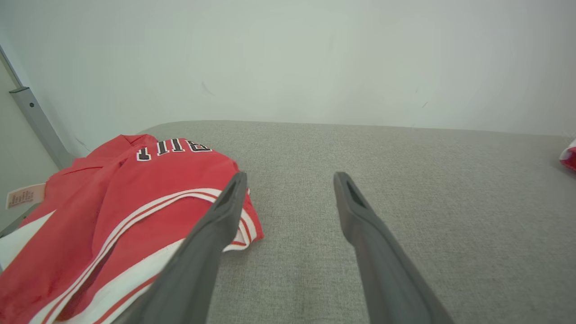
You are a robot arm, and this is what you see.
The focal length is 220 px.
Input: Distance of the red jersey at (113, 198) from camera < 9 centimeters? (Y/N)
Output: N
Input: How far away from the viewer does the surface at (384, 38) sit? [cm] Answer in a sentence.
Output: Measured from the camera, the surface at (384, 38) is 47.2 centimeters away.
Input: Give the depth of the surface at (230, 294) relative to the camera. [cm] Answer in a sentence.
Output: The surface at (230, 294) is at a depth of 15.3 centimeters.
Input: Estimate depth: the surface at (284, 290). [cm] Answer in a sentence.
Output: From the lens, the surface at (284, 290) is about 15.5 centimeters away.
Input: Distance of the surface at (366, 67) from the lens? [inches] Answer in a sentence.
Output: Measured from the camera, the surface at (366, 67) is 19.8 inches away.
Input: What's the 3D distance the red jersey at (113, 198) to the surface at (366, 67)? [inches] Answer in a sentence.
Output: distance from the red jersey at (113, 198) to the surface at (366, 67) is roughly 20.5 inches
